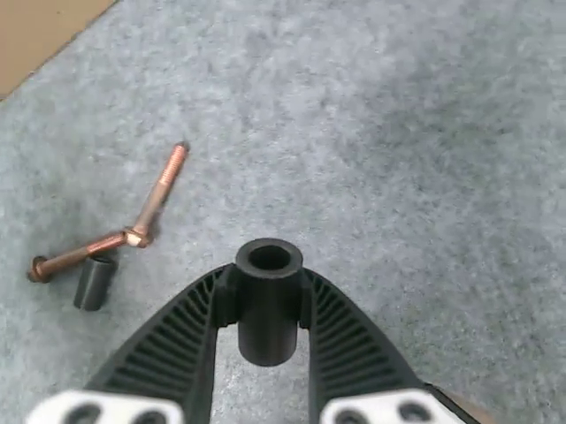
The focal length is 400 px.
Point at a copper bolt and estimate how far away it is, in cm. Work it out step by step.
Location: (44, 267)
Edge pixels: (27, 276), (117, 232)
Size in pixels = sqrt((117 - 27)^2 + (276 - 232)^2) = 100 px
Real size ≈ 6.8 cm
Distance = focal length * real size / size in pixels = 400 * 6.8 / 100 = 27.2 cm
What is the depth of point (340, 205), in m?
0.25
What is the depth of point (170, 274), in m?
0.27
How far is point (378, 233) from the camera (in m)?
0.25
